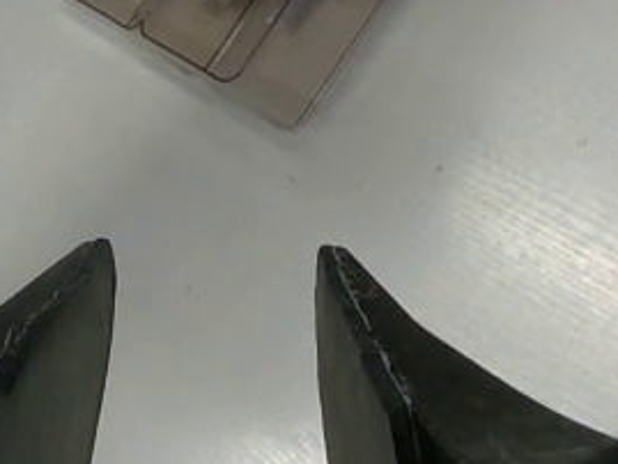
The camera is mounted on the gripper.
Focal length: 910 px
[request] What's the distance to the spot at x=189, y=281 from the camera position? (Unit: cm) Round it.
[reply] 47
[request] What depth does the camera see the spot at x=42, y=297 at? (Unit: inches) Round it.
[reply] 4
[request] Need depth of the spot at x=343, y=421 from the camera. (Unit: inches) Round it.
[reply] 4
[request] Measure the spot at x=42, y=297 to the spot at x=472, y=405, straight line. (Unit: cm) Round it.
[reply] 6
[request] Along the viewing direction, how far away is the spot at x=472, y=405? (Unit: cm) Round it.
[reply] 8
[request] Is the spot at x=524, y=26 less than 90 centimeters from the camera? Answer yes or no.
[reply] yes
